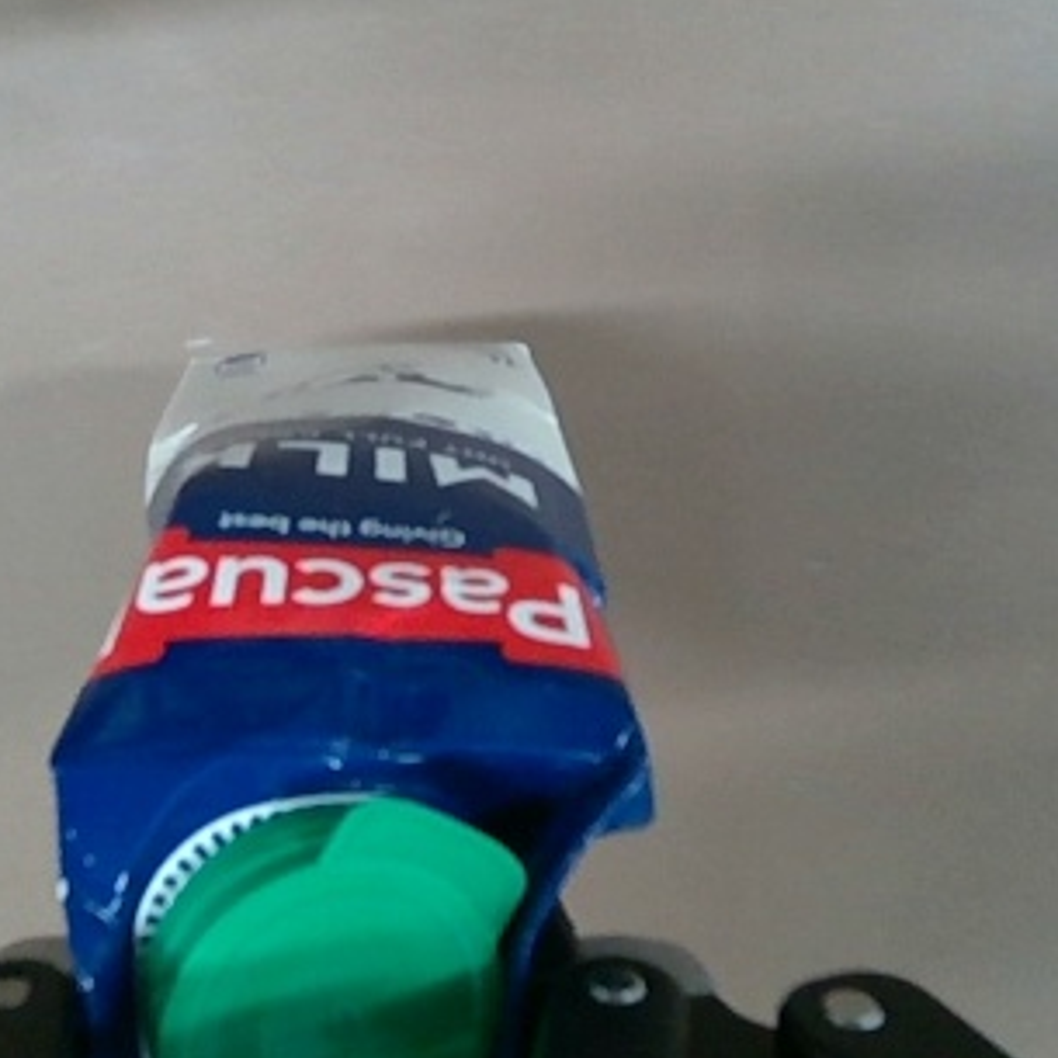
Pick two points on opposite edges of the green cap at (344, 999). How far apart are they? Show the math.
Actual size ~ 3.1 cm
Edge pixels: (137, 999), (501, 999)
Size in pixels = 501 - 137 = 364 px
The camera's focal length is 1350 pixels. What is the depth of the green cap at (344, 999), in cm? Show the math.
Distance from the camera = focal length * actual size / size in pixels = 1350 * 3.1 / 364 = 11.5 cm
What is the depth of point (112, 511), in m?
0.402
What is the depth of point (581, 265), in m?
0.389
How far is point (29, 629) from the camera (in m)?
0.410
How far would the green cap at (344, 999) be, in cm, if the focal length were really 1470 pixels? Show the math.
Distance from the camera = focal length * actual size / size in pixels = 1470 * 3.1 / 364 = 12.5 cm
